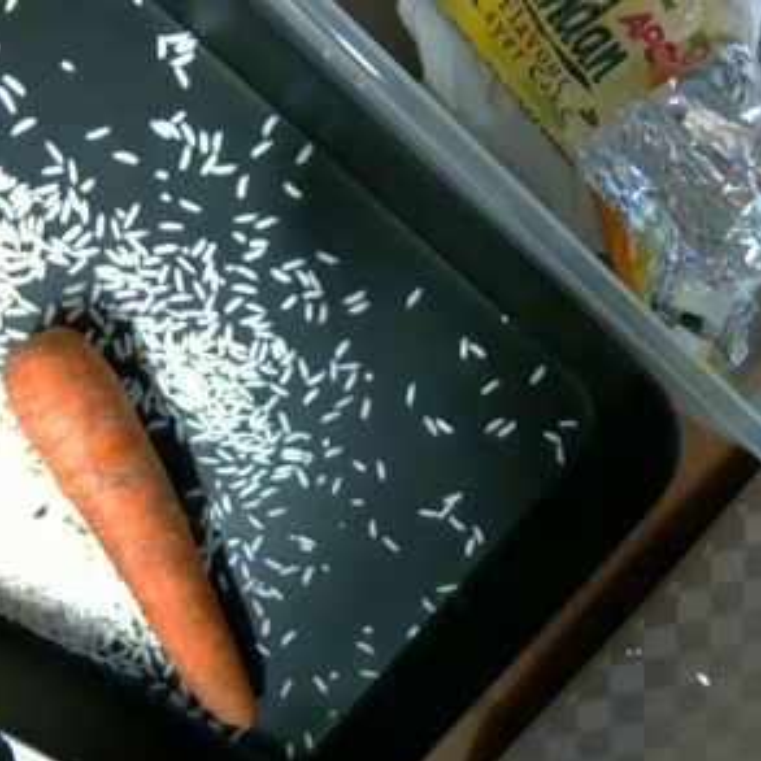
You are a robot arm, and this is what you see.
How long is it, the orange carrot?
=> 13.3 centimetres
Width of the orange carrot please.
=> 2.4 centimetres
